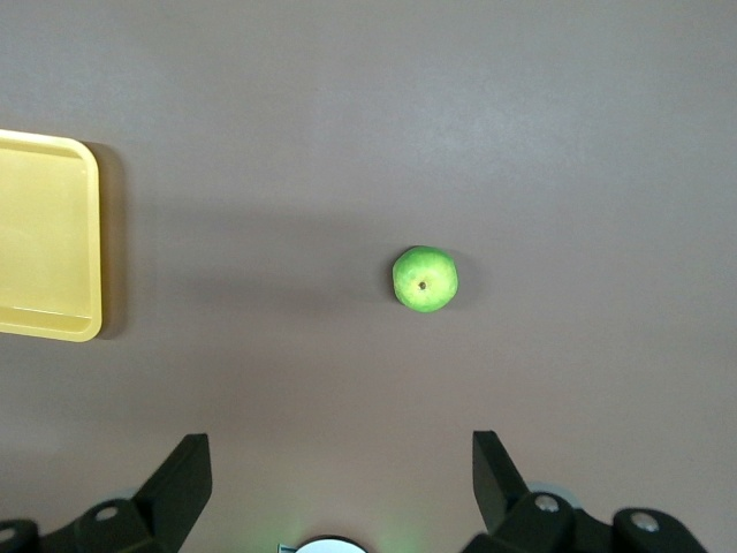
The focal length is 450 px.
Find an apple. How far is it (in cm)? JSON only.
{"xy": [425, 280], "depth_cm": 51.4}
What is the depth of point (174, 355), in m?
0.626
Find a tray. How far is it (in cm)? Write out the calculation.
Position in the image: (46, 236)
Edge pixels: (55, 137), (55, 339)
Apparent size = 339 - 137 = 202 px
Physical size ≈ 26.5 cm
Distance = focal length · physical size / apparent size = 450 · 26.5 / 202 = 59.0 cm
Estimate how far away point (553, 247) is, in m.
0.559
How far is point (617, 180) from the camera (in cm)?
53.4
